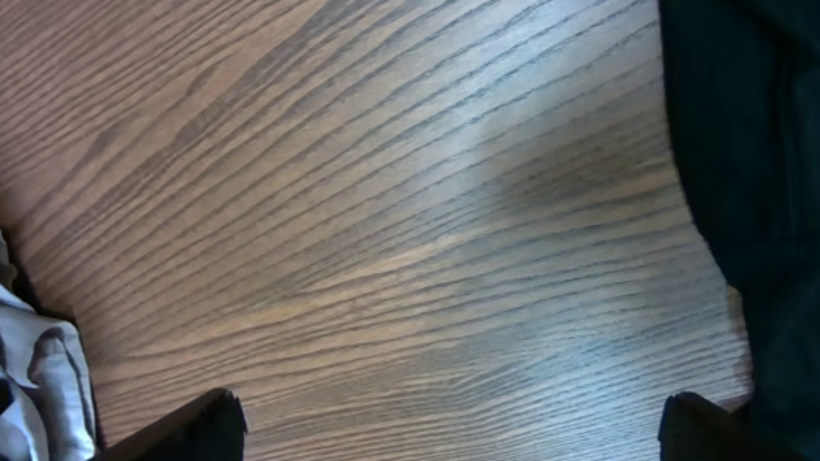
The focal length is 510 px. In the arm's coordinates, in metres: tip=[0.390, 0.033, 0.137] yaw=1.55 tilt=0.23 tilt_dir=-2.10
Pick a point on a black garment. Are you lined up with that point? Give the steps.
Black garment: pixel (808, 36)
Going straight down, the gripper lands at: (517, 214)
Offset right in the picture ≈ 0.090 m
Offset up in the picture ≈ 0.074 m
Picture right, in the arm's axes = (cos(yaw), sin(yaw)) = (cos(1.55), sin(1.55)) = (0.021, 1.000)
Picture up, in the arm's axes = (-sin(yaw), cos(yaw)) = (-1.000, 0.021)
Move = offset right × picture right + offset up × picture up = 0.090 × (0.021, 1.000) + 0.074 × (-1.000, 0.021) = (-0.072, 0.092) m
New position = tip + move = (0.390, 0.033) + (-0.072, 0.092) = (0.318, 0.125) m
Distance to move = √((-0.072)² + 0.092²) = 0.117 m
Lined up (within 0.02 m)? 0.117 ≥ 0.02, so no
